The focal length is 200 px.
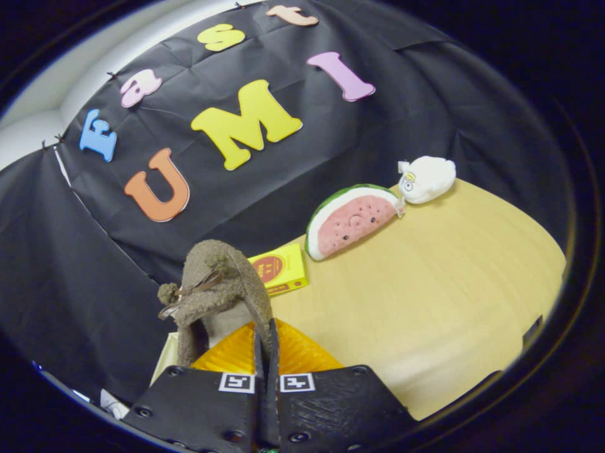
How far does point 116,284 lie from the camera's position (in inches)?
26.02

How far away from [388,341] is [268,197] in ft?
2.308

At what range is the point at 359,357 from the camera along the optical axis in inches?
11.37

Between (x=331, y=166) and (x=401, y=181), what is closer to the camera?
(x=401, y=181)

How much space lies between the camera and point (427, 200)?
51.9 centimetres

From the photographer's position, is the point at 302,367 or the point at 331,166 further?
the point at 331,166

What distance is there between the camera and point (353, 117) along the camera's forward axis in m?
0.677

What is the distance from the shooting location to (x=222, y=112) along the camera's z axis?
61.3cm

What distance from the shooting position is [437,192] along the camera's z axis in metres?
0.480

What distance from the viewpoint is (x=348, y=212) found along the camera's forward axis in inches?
21.16

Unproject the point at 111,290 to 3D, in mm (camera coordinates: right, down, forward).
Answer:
(-943, 376, 617)

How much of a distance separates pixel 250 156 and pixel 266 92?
1.037 feet

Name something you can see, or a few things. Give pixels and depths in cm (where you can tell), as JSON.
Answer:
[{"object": "fuzzy brown shoe", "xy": [217, 289]}, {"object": "watermelon-slice plush", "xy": [353, 220], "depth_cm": 54.1}, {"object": "wooden table", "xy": [431, 296], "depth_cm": 32.0}, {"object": "yellow card box", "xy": [280, 267], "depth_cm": 57.6}, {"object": "white plush", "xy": [427, 178], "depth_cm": 48.6}]

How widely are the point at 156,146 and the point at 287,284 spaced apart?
0.814 m

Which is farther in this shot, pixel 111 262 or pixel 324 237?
pixel 111 262

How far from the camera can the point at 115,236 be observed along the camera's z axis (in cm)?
74.2

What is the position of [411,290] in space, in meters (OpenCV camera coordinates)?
(0.234, 0.150, 0.359)

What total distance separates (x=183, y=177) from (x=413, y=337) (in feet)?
3.115
